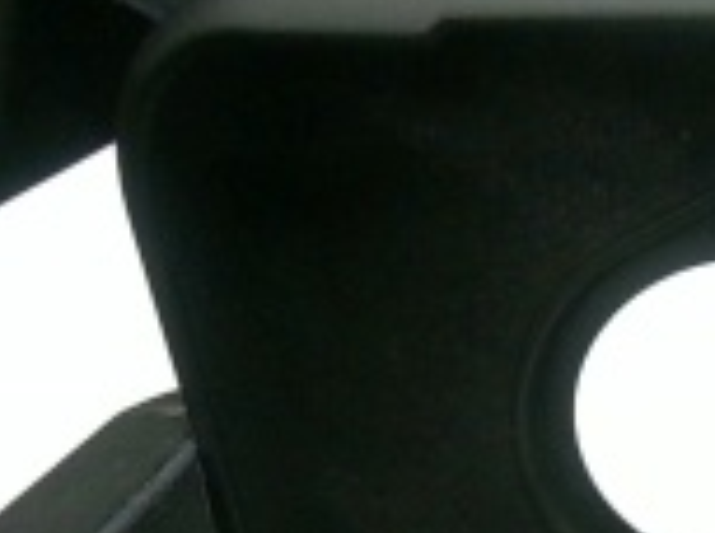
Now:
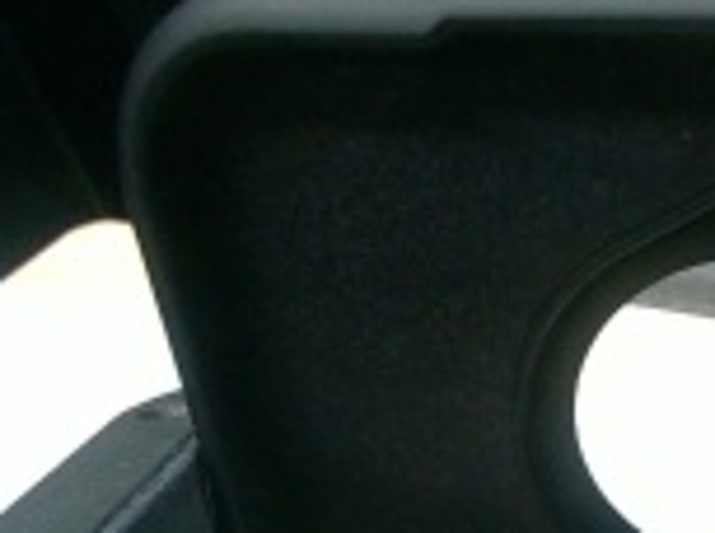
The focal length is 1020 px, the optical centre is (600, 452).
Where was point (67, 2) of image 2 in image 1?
out of view
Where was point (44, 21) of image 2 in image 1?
out of view
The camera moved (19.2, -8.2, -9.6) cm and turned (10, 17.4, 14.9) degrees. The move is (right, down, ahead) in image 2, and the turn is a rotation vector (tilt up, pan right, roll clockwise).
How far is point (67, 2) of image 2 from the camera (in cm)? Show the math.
Same point in image 1: out of view, so can't triangulate
Estimated depth: about 136.5 cm
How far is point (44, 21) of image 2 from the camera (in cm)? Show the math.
Same point in image 1: out of view, so can't triangulate
Estimated depth: about 135.4 cm
